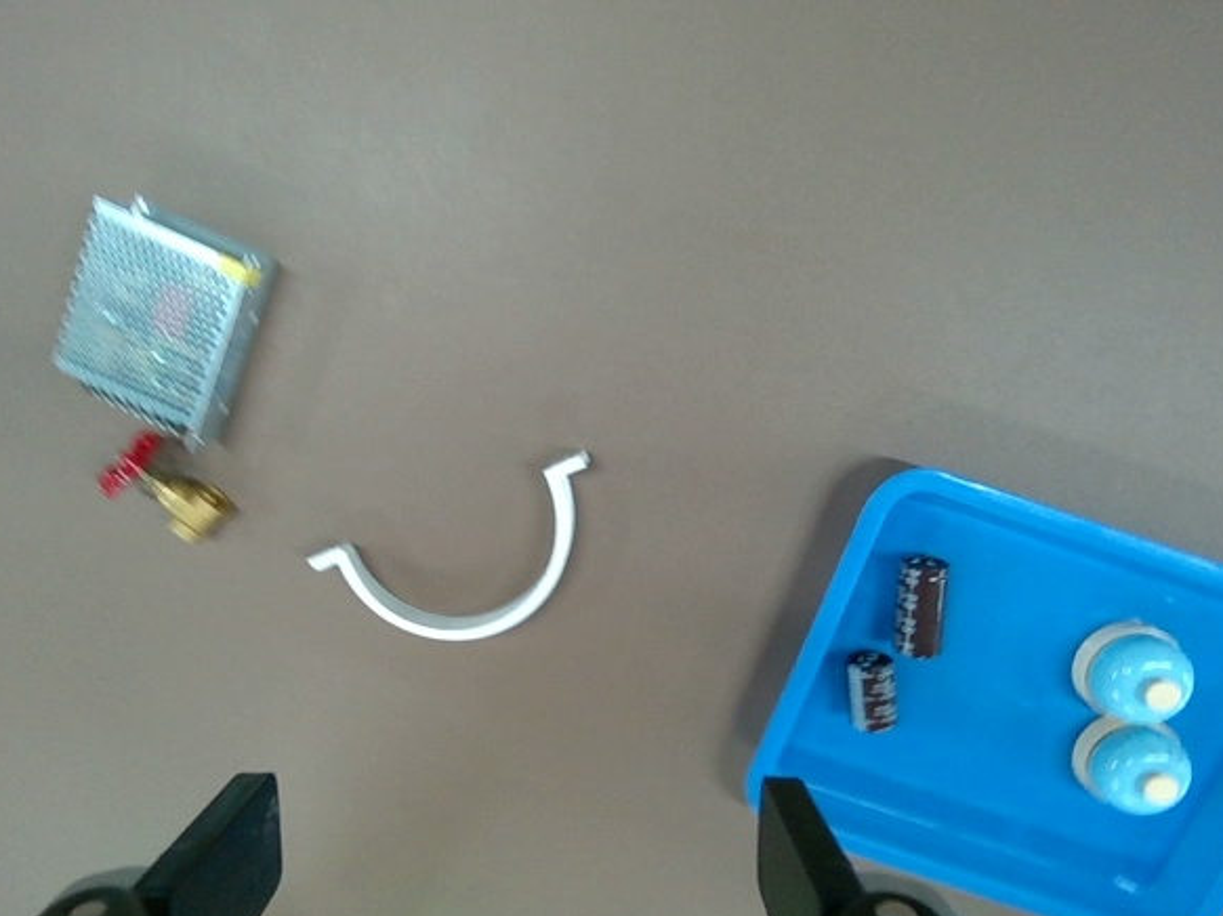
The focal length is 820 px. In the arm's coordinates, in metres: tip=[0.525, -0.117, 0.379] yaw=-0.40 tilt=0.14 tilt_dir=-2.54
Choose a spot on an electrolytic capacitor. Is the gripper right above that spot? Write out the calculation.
Electrolytic capacitor: at (921, 608)
Spot straight below the gripper: (598, 487)
Offset right in the image ≈ 0.204 m
Offset up in the image ≈ -0.074 m
Image right, in the arm's axes = (cos(yaw), sin(yaw)) = (cos(-0.40), sin(-0.40)) = (0.921, -0.389)
Image up, in the arm's axes = (-sin(yaw), cos(yaw)) = (0.389, 0.921)
Move = offset right × image right + offset up × image up = 0.204 × (0.921, -0.389) + (-0.074) × (0.389, 0.921) = (0.159, -0.148) m
Target = tip + move = (0.525, -0.117) + (0.159, -0.148) = (0.684, -0.265) m
Distance to move = √(0.159² + (-0.148)²) = 0.217 m
Lined up (within 0.02 m)? 0.217 ≥ 0.02, so no
